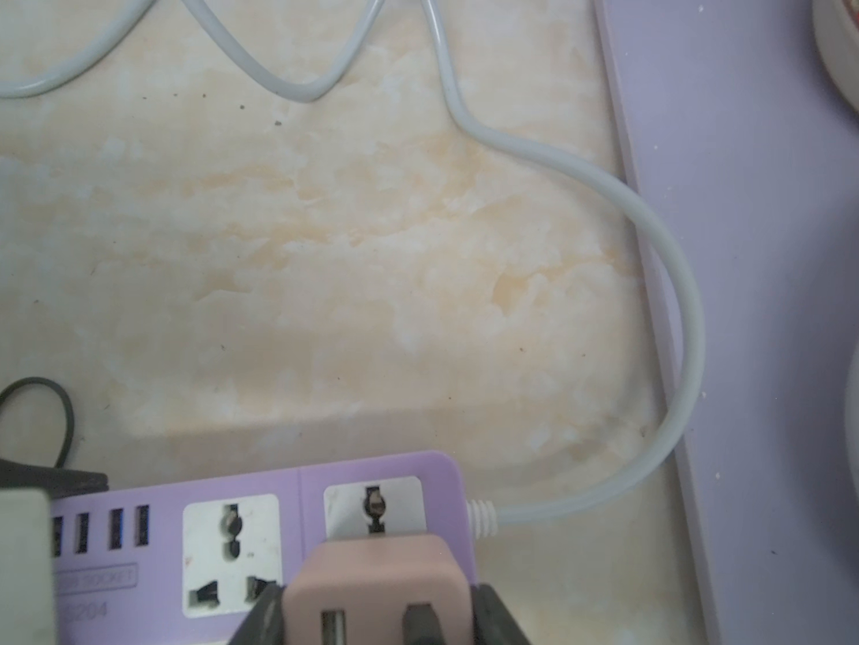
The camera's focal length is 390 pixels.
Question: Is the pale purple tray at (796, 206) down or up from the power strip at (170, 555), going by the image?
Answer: up

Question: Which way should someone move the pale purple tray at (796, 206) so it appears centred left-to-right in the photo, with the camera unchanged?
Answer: left

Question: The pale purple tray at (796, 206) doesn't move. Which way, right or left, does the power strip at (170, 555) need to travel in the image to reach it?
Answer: right

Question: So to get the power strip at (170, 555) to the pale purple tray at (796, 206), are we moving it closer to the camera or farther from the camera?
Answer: farther

